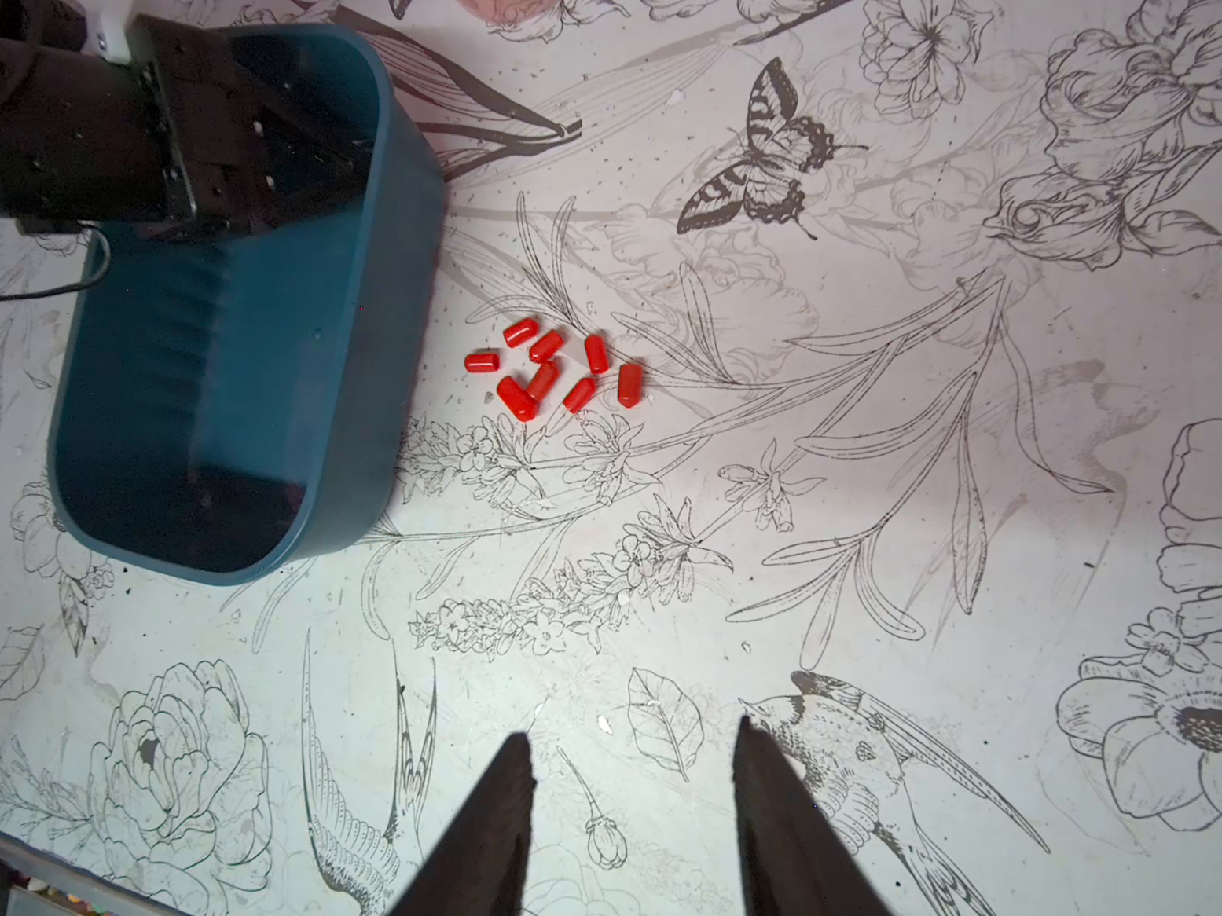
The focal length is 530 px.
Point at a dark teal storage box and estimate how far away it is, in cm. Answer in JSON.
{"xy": [243, 348], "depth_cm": 32.2}
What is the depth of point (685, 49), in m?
0.274
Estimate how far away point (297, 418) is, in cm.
30.9
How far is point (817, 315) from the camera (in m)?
0.247
